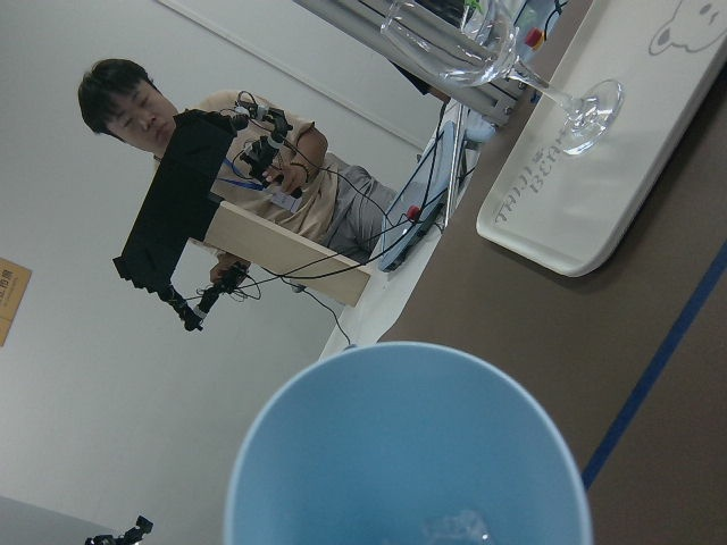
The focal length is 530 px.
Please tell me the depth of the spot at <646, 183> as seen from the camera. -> approximately 0.346 meters
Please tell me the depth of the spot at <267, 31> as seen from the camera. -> approximately 2.267 meters
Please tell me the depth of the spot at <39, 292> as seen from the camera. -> approximately 2.328 meters
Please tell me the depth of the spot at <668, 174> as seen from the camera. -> approximately 0.345 meters
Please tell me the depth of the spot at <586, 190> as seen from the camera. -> approximately 0.420 meters
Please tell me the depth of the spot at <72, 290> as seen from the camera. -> approximately 2.352 meters
